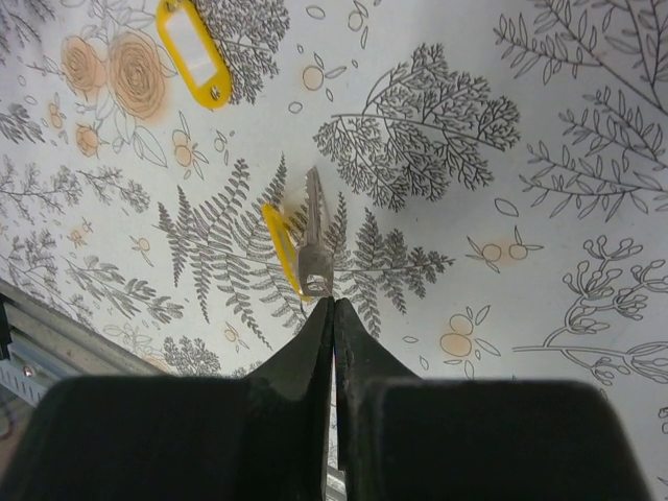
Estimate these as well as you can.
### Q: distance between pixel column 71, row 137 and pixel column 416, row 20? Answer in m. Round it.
0.21 metres

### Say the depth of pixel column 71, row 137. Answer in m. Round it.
0.23 metres

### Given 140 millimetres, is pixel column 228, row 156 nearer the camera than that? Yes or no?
no

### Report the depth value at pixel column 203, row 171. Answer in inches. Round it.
8 inches

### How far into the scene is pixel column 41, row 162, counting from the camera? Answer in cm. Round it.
25 centimetres

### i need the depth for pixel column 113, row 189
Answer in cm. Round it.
23 centimetres

